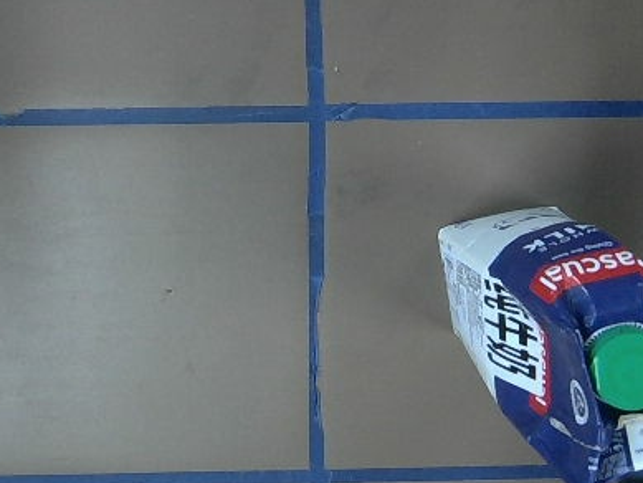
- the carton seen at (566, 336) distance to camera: 30.4 cm
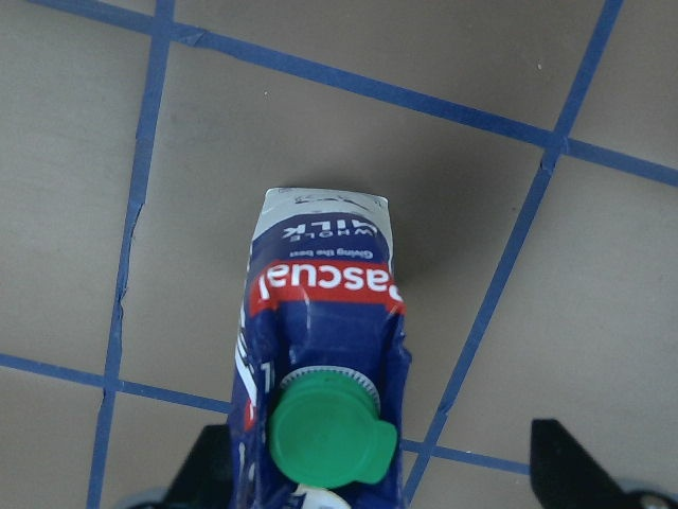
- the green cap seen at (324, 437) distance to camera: 13.3 cm
